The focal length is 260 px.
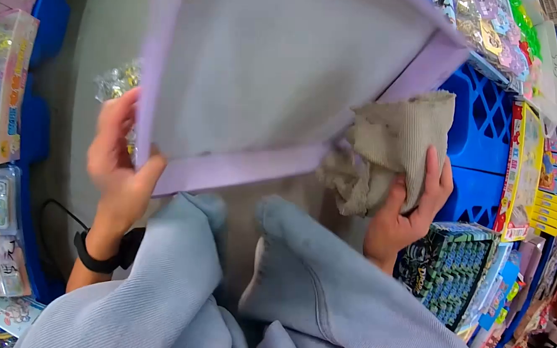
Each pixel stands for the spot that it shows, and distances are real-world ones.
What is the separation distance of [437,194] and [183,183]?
0.266 m

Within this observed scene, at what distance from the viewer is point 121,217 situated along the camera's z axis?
0.205m

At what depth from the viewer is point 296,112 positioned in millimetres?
295

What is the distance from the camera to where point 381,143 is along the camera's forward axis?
233 mm

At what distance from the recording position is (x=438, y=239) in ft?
1.009

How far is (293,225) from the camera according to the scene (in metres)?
0.291

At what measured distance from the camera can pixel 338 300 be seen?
0.213 meters

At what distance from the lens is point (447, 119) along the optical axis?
0.633 feet

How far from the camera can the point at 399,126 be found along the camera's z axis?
0.206 metres

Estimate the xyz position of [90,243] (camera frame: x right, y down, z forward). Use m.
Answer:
(-0.204, 0.079, 0.221)

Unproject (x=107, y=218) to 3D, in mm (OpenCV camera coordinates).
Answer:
(-162, 44, 203)

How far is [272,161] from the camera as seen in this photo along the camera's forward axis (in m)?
0.356

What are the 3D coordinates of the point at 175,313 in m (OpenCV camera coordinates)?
(-0.053, 0.075, 0.115)
